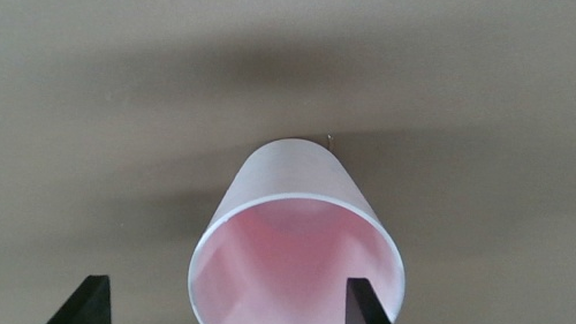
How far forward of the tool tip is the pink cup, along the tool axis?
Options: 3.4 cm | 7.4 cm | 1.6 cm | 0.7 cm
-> 7.4 cm
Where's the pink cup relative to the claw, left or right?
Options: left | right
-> right
